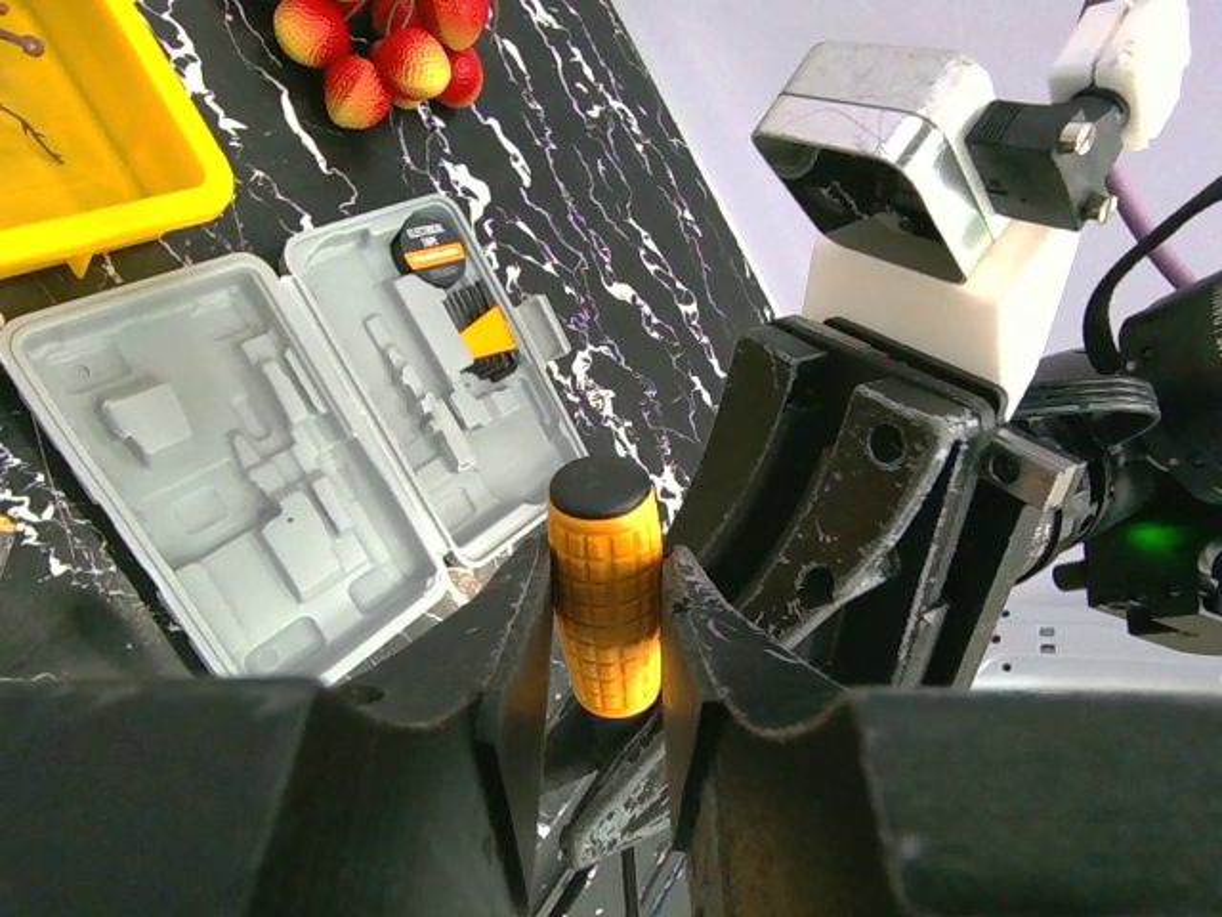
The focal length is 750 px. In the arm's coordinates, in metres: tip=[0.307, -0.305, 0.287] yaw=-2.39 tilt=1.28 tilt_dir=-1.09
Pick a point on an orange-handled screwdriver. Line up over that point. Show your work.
Orange-handled screwdriver: pixel (608, 545)
Spot straight below the gripper: (219, 635)
Gap right in the image ~ -0.013 m, ignoring height (the point only appears right of the landing spot because of the viewpoint)
Gap up in the image ~ -0.001 m
Image right, in the arm's axes = (cos(yaw), sin(yaw)) = (cos(-2.39), sin(-2.39)) = (-0.731, -0.683)
Image up, in the arm's axes = (-sin(yaw), cos(yaw)) = (0.683, -0.731)
Move = gap right * image right + gap up * image up = -0.013 * (-0.731, -0.683) + (-0.001) * (0.683, -0.731) = (0.009, 0.010) m
Target = tip + move = (0.307, -0.305) + (0.009, 0.010) = (0.316, -0.295) m
Length of the move = sqrt(0.009**2 + 0.010**2) = 0.013 m
Lined up to begin with (within 0.02 m)? 0.013 < 0.02, so yes
